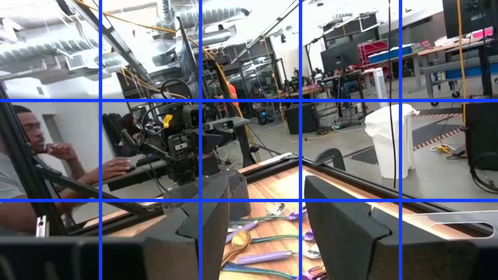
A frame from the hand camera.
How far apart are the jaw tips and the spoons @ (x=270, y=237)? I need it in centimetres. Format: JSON {"answer_cm": 40.4}
